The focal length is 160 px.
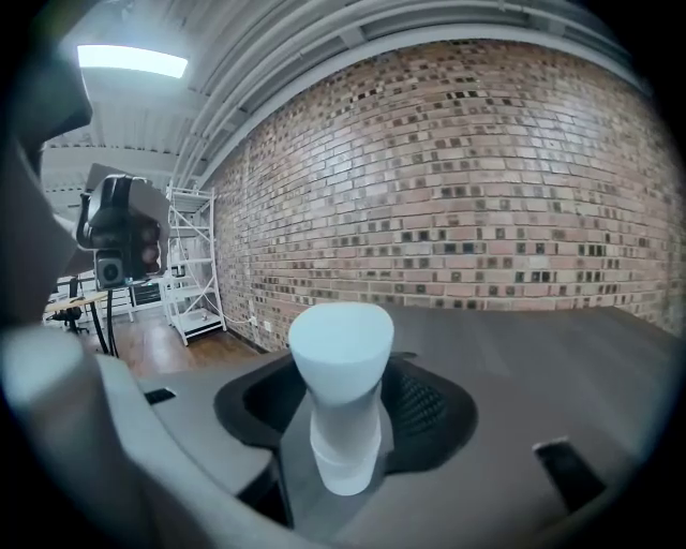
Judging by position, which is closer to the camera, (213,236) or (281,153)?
(281,153)

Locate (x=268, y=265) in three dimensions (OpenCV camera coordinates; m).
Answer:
(-0.615, -0.044, 1.241)

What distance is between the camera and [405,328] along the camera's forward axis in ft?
1.470

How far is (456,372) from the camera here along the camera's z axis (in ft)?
0.784

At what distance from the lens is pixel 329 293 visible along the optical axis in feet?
3.148

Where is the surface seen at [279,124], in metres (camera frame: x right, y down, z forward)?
(-0.554, -1.242, 1.042)

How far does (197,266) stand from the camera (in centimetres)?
245.9

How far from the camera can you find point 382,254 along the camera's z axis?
2.546ft

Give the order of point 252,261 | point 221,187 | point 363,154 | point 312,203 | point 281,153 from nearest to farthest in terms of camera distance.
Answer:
point 363,154, point 312,203, point 281,153, point 252,261, point 221,187

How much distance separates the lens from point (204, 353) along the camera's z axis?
4.417ft

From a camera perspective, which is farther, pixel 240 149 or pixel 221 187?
pixel 221 187

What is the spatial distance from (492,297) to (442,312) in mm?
272

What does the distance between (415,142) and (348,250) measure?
0.644 m

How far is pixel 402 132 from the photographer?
0.633 m

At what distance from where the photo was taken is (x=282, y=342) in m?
1.281

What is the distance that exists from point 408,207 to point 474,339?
585 millimetres

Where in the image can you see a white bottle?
(341,353)

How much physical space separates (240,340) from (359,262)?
1.864 meters
